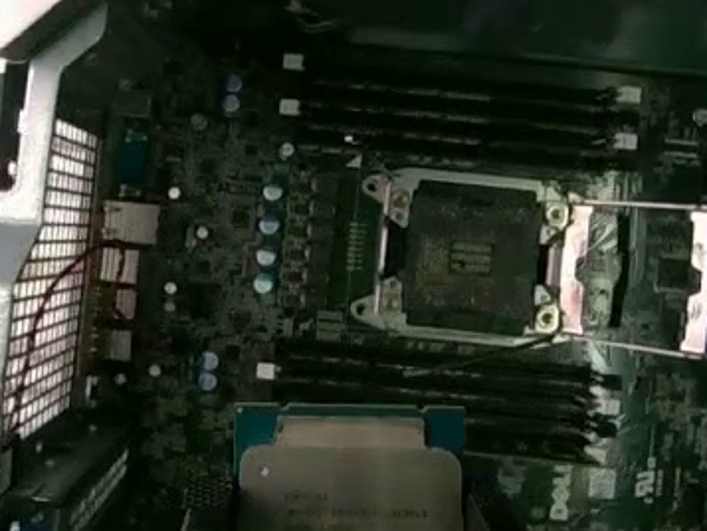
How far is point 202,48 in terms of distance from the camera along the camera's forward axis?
1.143 feet

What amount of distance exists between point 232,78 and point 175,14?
0.134ft

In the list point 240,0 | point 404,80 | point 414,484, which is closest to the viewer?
point 414,484

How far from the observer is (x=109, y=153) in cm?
33.3

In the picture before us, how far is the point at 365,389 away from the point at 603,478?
0.372ft

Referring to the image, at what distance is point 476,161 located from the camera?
356 mm

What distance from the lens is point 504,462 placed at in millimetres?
365

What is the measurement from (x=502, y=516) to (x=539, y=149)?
24.5cm

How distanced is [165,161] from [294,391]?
4.64 inches

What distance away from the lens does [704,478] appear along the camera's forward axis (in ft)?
1.211

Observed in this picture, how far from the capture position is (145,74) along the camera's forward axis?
13.09 inches

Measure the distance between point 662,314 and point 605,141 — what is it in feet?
0.268

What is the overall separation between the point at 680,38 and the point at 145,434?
27.4 centimetres

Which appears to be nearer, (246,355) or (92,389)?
(92,389)

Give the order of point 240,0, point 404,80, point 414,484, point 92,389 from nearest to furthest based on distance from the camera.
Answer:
1. point 414,484
2. point 240,0
3. point 92,389
4. point 404,80

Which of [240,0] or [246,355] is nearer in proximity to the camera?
[240,0]

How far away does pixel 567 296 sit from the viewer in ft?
1.156

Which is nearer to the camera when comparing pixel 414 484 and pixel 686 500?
pixel 414 484

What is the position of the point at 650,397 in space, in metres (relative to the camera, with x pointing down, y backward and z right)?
(0.058, -0.366, 0.132)

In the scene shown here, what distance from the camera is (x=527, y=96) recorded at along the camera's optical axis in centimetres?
35.6

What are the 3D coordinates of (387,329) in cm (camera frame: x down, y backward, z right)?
(2.8, -35.6, 1.5)

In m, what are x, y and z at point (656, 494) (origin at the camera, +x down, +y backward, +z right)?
(0.101, -0.368, 0.135)

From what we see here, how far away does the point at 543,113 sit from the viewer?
0.356m
